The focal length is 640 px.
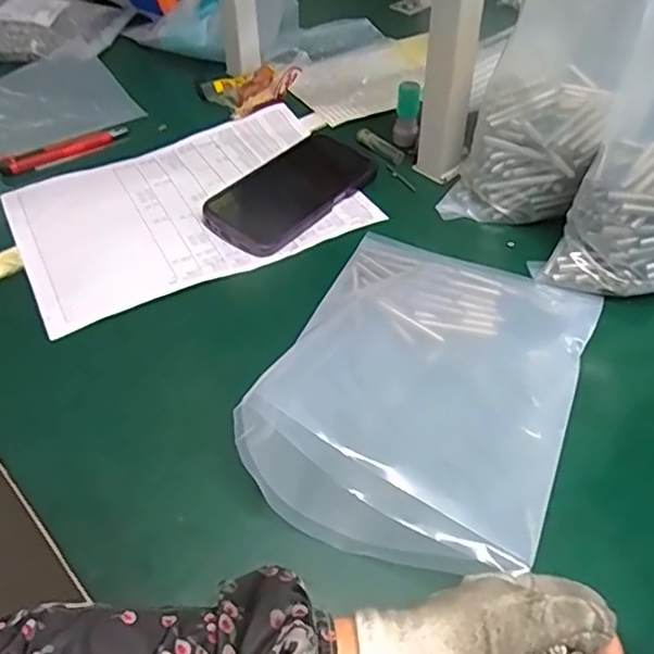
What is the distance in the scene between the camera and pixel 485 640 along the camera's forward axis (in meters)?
0.265

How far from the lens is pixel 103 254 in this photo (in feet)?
1.757

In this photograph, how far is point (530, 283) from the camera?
0.509m

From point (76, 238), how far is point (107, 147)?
0.554 feet

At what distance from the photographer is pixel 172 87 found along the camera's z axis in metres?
0.780

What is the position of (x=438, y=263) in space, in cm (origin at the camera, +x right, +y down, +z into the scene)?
(8.7, -5.0, 50.3)

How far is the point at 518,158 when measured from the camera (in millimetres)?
530

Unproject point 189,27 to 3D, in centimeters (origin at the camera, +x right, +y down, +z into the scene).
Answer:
(-16.2, -35.4, 76.1)

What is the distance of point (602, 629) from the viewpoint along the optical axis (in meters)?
0.269

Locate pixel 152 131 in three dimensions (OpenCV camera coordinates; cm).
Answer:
(-19.0, -21.3, 70.3)

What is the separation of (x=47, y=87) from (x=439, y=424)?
0.671m

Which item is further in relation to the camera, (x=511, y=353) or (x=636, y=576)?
(x=511, y=353)

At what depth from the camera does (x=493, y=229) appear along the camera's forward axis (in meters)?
0.571

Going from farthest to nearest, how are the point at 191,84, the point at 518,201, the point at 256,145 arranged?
the point at 191,84 → the point at 256,145 → the point at 518,201

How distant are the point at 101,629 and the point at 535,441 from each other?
9.73 inches

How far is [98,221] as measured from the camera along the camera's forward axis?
565mm

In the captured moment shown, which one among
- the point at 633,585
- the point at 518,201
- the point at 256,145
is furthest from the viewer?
the point at 256,145

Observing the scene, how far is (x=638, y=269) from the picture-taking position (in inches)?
18.63

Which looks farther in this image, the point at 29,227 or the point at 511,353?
the point at 29,227

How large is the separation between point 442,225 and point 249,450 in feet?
1.016

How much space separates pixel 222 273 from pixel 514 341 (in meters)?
0.234

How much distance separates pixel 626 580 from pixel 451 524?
4.43 inches

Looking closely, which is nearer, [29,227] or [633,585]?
[633,585]
